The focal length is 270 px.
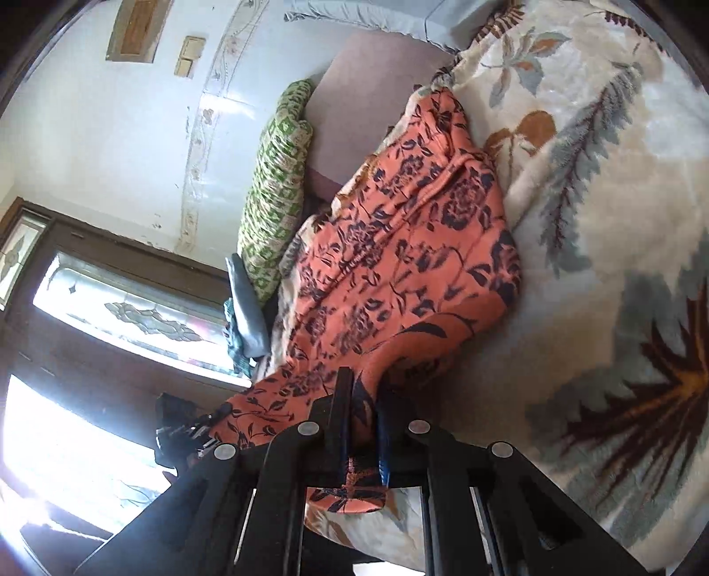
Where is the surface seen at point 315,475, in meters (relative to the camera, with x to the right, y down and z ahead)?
(-0.012, 0.049, 0.066)

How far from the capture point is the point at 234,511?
48 mm

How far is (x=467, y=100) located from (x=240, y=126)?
88.5cm

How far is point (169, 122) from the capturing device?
2.401 ft

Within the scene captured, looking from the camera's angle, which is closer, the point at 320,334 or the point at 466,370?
the point at 466,370

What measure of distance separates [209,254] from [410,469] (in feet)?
5.462

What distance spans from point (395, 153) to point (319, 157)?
34.8 centimetres

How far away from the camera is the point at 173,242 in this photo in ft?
4.335

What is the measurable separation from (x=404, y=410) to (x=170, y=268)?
63.77 inches

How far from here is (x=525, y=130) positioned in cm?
20.0

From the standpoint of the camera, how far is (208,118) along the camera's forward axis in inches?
29.95

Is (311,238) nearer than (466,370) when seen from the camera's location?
No

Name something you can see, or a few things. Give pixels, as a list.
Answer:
- blanket (621, 221)
- glass-panelled wooden door (111, 310)

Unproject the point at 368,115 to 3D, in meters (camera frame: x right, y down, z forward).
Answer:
(0.021, -0.429, 0.521)

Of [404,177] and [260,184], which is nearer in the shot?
[404,177]

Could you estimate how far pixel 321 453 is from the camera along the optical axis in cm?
7.2

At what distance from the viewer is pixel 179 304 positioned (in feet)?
4.062

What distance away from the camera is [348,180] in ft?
2.200
